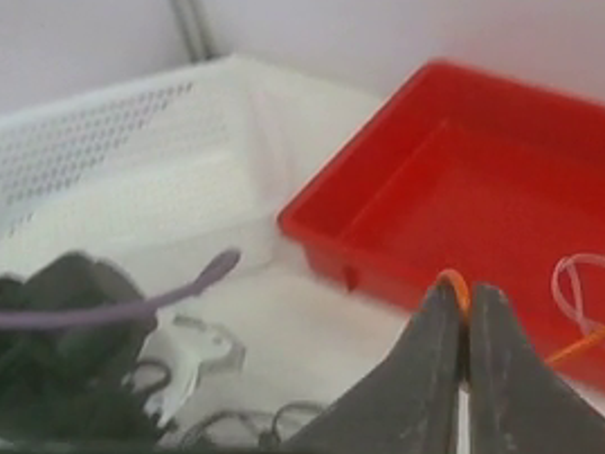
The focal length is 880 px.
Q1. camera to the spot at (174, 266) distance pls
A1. 86.1 cm

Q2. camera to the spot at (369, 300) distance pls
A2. 85.2 cm

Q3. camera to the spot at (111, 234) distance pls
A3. 99.7 cm

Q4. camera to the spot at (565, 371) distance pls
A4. 72.2 cm

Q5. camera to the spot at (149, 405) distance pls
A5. 59.3 cm

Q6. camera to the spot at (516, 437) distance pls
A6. 8.2 cm

